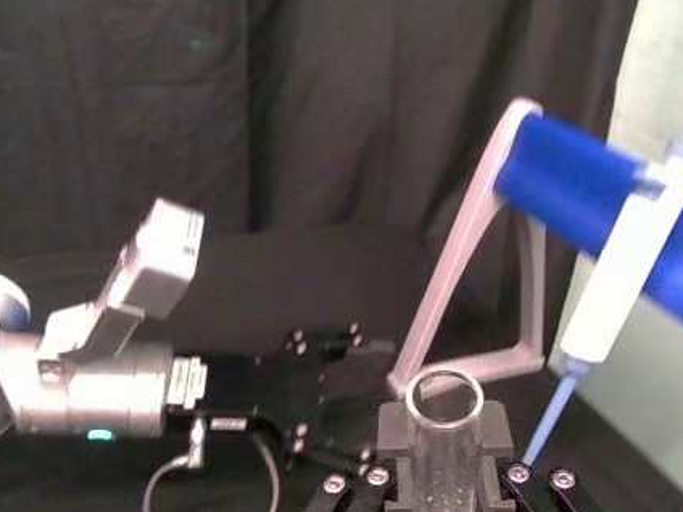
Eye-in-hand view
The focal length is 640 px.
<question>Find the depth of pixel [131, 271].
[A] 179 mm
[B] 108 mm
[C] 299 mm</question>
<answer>C</answer>
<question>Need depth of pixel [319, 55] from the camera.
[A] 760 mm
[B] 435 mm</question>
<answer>A</answer>
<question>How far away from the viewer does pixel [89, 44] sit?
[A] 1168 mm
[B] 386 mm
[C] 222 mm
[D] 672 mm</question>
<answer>D</answer>
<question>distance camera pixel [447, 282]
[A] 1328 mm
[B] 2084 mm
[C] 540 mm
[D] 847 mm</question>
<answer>C</answer>
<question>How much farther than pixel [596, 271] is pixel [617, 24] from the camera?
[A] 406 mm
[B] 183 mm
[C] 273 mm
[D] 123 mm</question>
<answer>A</answer>
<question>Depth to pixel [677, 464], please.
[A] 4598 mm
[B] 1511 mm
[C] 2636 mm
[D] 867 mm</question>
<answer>D</answer>
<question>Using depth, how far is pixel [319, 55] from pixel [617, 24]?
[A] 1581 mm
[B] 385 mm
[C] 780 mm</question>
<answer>B</answer>
